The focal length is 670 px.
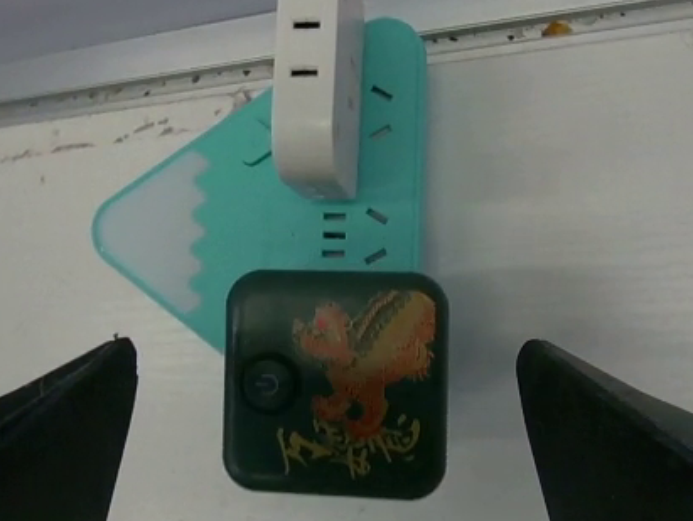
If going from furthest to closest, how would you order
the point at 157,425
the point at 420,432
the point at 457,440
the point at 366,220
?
the point at 157,425
the point at 457,440
the point at 366,220
the point at 420,432

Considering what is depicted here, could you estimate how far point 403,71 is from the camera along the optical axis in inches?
8.58

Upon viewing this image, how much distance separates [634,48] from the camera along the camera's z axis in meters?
0.24

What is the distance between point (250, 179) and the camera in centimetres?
22.5

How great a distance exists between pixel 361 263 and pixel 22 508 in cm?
13.5

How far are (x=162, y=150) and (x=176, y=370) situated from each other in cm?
9.4

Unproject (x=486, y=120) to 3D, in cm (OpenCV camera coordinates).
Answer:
(5.2, -5.2, 24.9)

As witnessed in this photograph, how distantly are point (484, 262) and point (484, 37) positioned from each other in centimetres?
8.5

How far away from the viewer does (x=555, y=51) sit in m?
0.24

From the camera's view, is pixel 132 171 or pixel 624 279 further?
pixel 132 171

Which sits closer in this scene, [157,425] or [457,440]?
[457,440]

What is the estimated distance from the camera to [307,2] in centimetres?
17.0

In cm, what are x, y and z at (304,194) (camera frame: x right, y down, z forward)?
(-1.3, -2.0, 20.1)

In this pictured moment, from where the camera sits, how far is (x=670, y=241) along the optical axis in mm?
228

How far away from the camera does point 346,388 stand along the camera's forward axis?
162 mm

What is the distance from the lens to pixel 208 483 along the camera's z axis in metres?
0.27

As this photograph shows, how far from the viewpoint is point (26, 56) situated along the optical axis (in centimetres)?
30.0

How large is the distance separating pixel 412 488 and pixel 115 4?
213 millimetres

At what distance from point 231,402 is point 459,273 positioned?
4.41 inches

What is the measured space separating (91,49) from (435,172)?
0.17m

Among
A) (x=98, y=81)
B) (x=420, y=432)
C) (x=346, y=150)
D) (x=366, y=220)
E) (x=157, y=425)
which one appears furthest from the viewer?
(x=98, y=81)

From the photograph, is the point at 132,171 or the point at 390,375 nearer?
the point at 390,375

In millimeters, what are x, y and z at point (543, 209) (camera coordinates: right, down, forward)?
(71, -18, 241)
